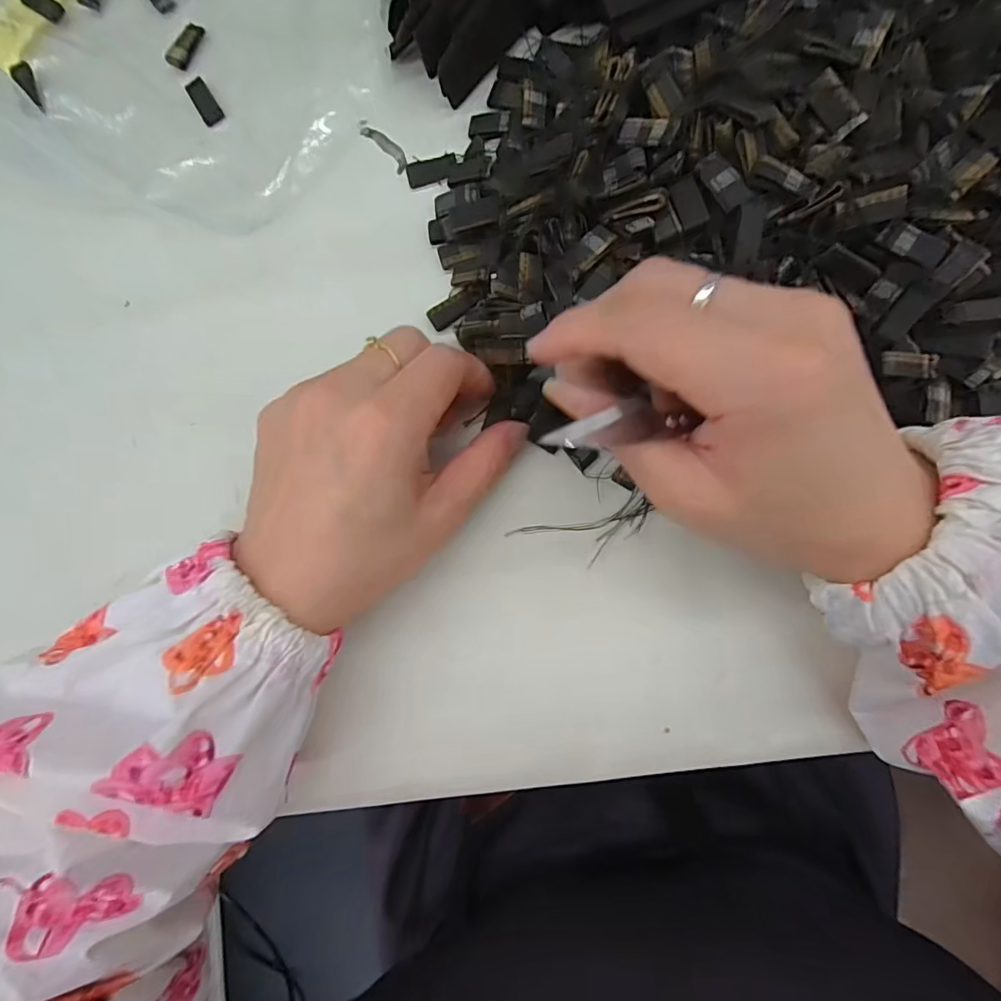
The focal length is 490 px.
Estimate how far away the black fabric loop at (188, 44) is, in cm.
24.7
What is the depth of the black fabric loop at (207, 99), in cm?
24.5
